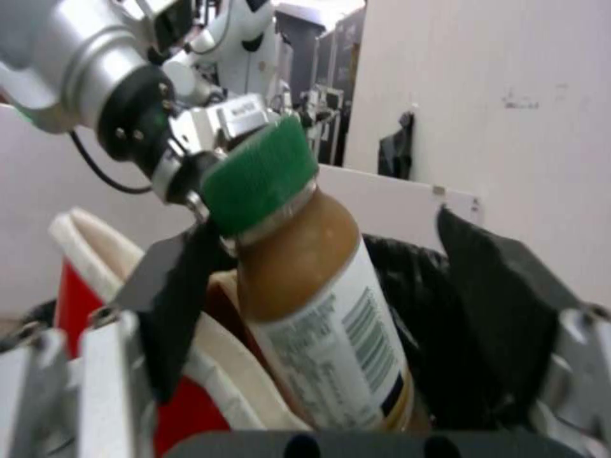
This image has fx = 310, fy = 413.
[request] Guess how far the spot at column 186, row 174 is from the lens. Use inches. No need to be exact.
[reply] The spot at column 186, row 174 sits about 10 in away.
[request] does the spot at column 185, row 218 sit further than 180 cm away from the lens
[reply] no
